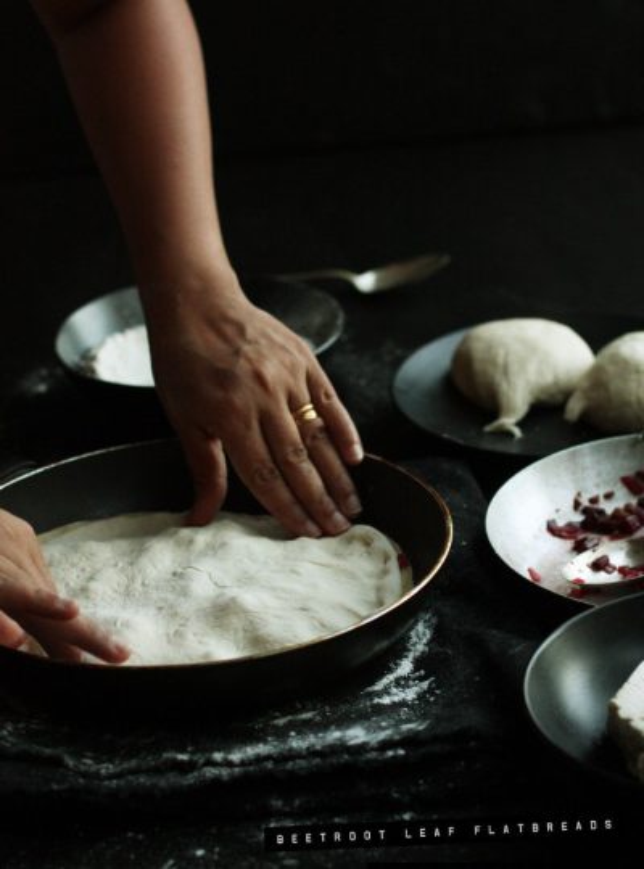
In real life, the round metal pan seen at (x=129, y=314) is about 0.19 m long.
